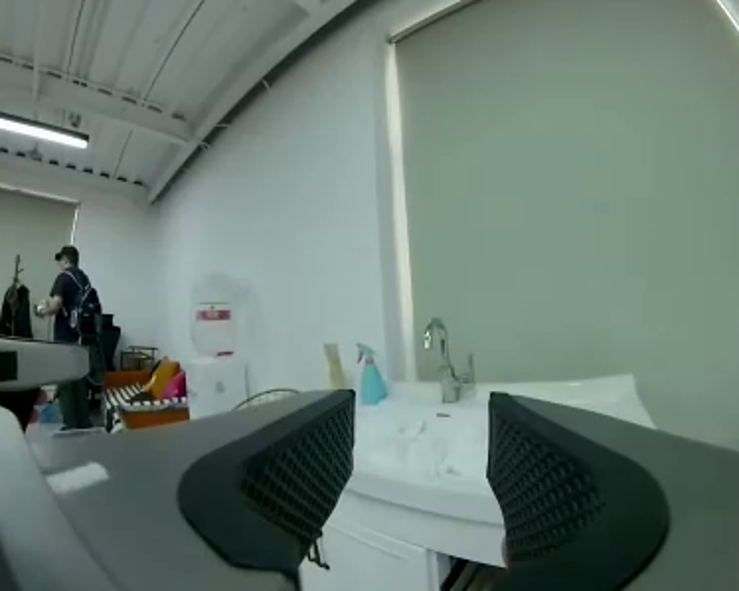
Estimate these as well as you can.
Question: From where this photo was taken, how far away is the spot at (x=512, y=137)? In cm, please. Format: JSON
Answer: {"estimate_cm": 87.7}

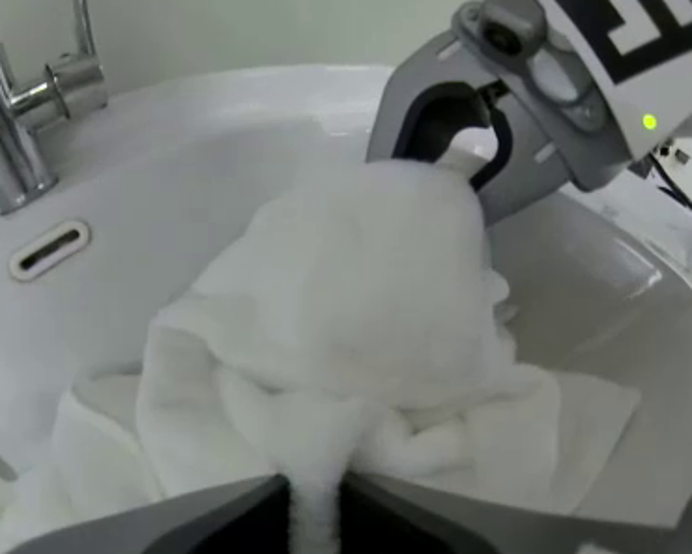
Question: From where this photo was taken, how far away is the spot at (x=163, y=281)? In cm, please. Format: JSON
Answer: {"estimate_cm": 15.4}

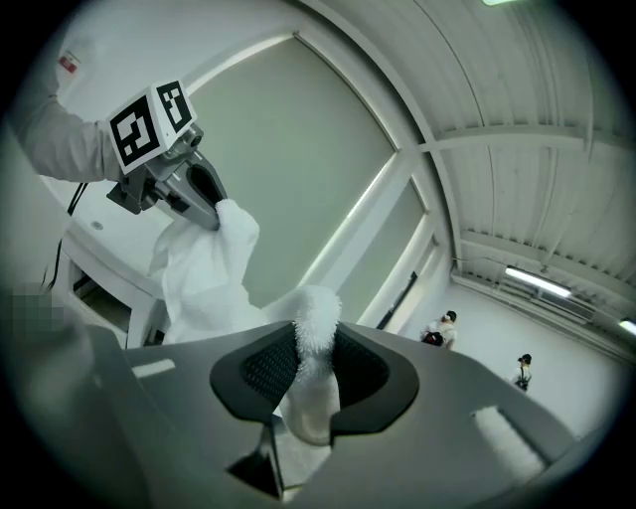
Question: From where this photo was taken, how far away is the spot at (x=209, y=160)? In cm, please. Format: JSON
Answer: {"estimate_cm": 68.9}

